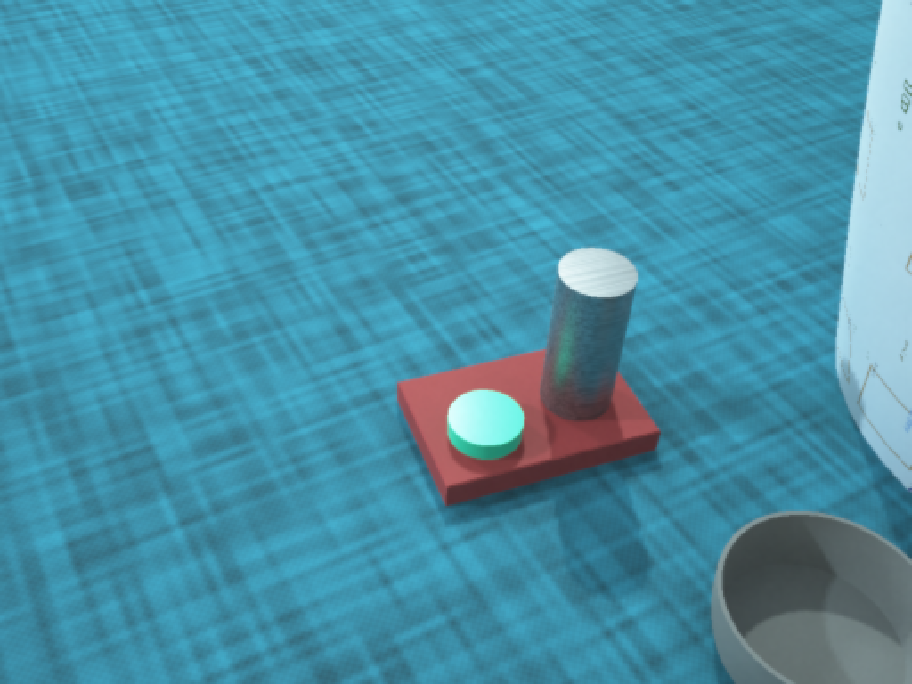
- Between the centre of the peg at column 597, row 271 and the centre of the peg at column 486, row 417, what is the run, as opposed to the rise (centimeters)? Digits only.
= 3.3
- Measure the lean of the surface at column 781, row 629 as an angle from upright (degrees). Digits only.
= 90
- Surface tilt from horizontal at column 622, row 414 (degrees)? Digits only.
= 0
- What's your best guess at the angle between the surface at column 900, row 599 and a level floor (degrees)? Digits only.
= 79
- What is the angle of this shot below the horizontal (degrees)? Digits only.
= 42
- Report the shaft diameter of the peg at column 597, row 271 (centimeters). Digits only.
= 2.3
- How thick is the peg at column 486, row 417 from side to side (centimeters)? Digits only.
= 2.3
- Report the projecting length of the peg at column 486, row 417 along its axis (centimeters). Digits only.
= 0.6
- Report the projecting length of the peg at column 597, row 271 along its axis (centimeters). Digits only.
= 4.9
